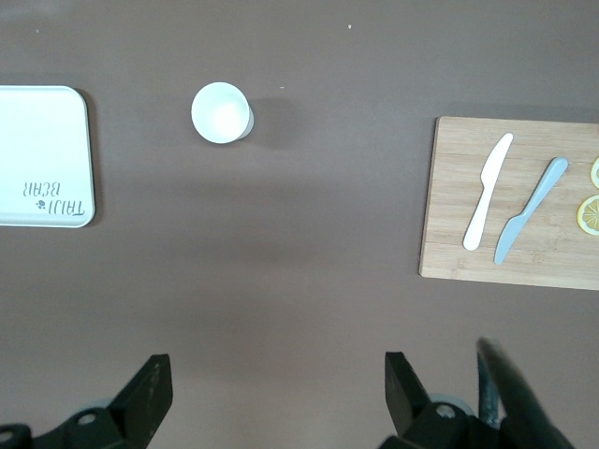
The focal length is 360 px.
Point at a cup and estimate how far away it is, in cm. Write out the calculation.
Position in the image: (221, 111)
Edges: (208, 85), (233, 140)
Span in the image = √((233 - 208)² + (140 - 85)²) = 60 px
Physical span ≈ 7.6 cm
Depth = focal length × physical span / span in the image = 360 × 7.6 / 60 = 45.6 cm
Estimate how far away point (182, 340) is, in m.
0.61
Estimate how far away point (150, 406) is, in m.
0.13
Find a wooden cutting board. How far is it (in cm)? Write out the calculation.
Position in the image: (552, 253)
Edges: (509, 282), (517, 120)
Span in the image = √((517 - 509)² + (282 - 120)²) = 162 px
Physical span ≈ 23.8 cm
Depth = focal length × physical span / span in the image = 360 × 23.8 / 162 = 52.9 cm
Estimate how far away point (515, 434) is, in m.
0.09
